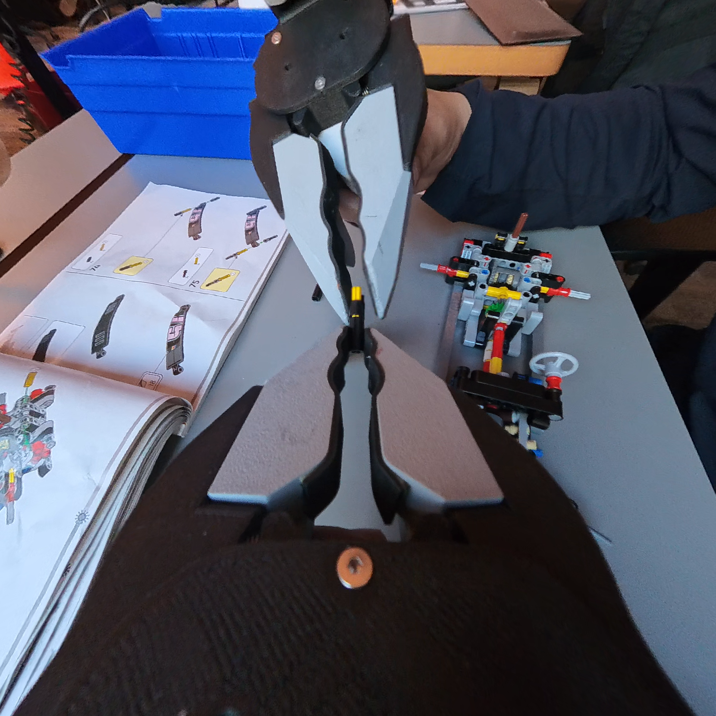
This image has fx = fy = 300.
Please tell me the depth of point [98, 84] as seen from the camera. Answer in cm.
34.4

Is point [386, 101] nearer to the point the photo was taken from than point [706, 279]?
Yes

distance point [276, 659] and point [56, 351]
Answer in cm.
30.4

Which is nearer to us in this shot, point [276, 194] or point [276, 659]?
point [276, 659]

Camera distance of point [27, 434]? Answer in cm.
16.7

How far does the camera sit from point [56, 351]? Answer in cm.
23.8

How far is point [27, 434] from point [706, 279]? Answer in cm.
187.1

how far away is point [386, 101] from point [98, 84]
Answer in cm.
42.3

